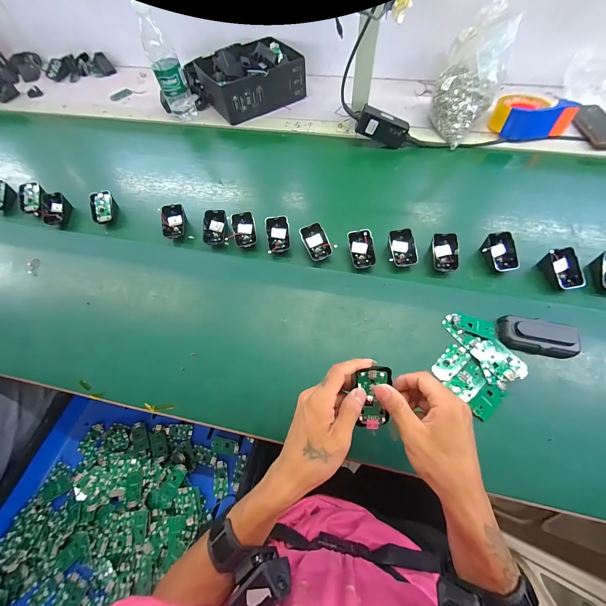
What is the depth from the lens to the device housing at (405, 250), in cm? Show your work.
Opposite edges: (403, 229), (403, 268)
Physical size across the view ≈ 7.2 cm
Size in the image = 268 - 229 = 39 px
Focal length ≈ 270 px
Distance = focal length · physical size / size in the image = 270 · 7.2 / 39 = 49.8 cm
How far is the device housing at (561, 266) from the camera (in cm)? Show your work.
Opposite edges: (553, 249), (568, 290)
Physical size across the view ≈ 7.4 cm
Size in the image = √((568 - 553)² + (290 - 249)²) = 44 px
Distance = focal length · physical size / size in the image = 270 · 7.4 / 44 = 45.4 cm
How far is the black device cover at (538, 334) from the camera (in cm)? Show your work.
Opposite edges: (496, 330), (580, 344)
Physical size across the view ≈ 13.2 cm
Size in the image = √((580 - 496)² + (344 - 330)²) = 85 px
Distance = focal length · physical size / size in the image = 270 · 13.2 / 85 = 41.9 cm
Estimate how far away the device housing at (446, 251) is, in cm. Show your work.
Opposite edges: (443, 233), (443, 273)
Physical size across the view ≈ 7.2 cm
Size in the image = 273 - 233 = 40 px
Distance = focal length · physical size / size in the image = 270 · 7.2 / 40 = 48.6 cm
